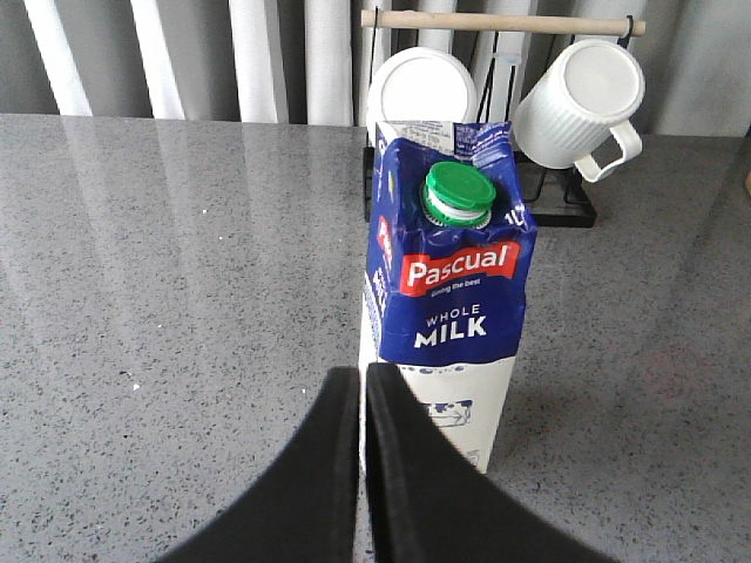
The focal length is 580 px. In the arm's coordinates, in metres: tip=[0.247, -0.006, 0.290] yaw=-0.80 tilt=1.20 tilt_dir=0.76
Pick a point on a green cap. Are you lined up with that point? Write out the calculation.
Green cap: pixel (458, 192)
Where the gripper would land if it went straight down: below the picture
Error right in the picture ≈ 0.037 m
Error up in the picture ≈ 0.131 m
Picture right, in the arm's axes = (cos(yaw), sin(yaw)) = (cos(-0.80), sin(-0.80)) = (0.697, -0.717)
Picture up, in the arm's axes = (-sin(yaw), cos(yaw)) = (0.717, 0.697)
Move = error right * picture right + error up * picture up = 0.037 * (0.697, -0.717) + 0.131 * (0.717, 0.697) = (0.120, 0.065) m
New position = tip + move = (0.247, -0.006) + (0.120, 0.065) = (0.367, 0.059) m
Length of the move = sqrt(0.120^2 + 0.065^2) = 0.136 m
Lined up (within 0.02 m)? 0.136 >= 0.02, so no
